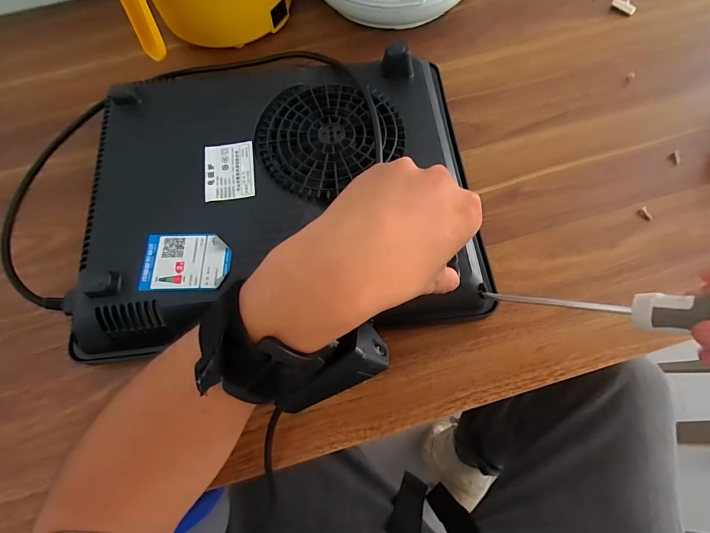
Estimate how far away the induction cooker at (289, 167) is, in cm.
33.7
